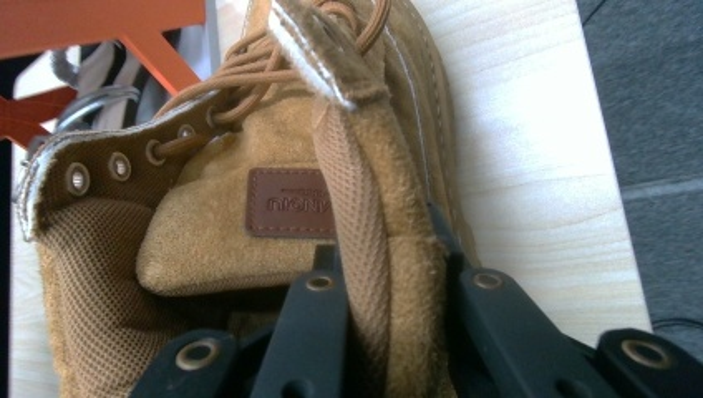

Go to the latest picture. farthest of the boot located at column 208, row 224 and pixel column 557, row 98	pixel column 557, row 98
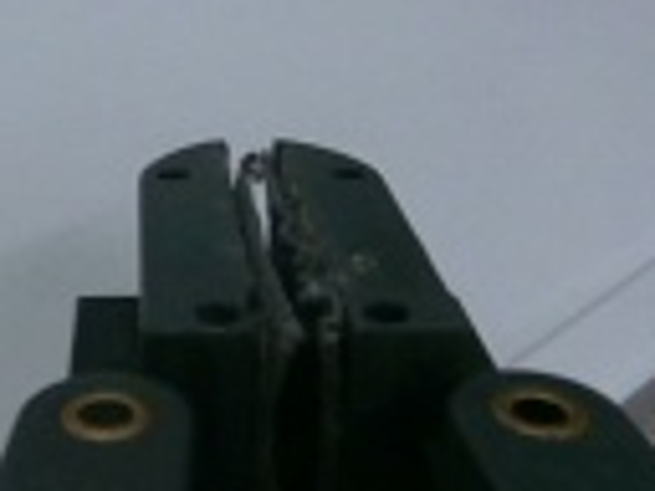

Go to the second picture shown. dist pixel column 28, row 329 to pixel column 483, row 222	5 centimetres
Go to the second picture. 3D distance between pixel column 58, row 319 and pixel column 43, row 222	1 centimetre
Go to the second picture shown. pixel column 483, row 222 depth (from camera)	13 centimetres
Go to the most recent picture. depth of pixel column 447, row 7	17 centimetres
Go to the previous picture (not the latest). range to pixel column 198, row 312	11 centimetres
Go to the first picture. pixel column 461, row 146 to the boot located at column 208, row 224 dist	16 centimetres
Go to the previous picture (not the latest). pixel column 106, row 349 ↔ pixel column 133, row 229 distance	3 centimetres
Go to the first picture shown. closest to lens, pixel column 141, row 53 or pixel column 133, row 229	pixel column 133, row 229
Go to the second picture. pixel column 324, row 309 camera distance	8 centimetres
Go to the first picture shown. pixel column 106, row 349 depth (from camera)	9 centimetres
